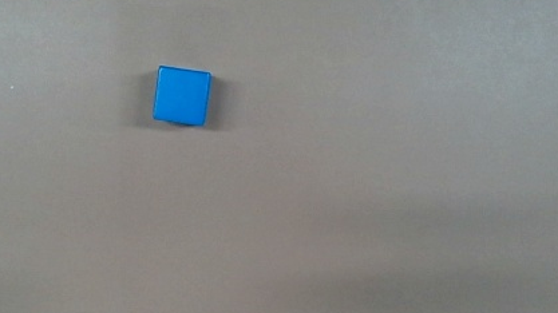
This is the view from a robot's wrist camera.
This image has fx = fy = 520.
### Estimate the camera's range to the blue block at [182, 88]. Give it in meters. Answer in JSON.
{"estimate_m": 0.486}

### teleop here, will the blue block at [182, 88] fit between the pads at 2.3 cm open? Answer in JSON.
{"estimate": false}

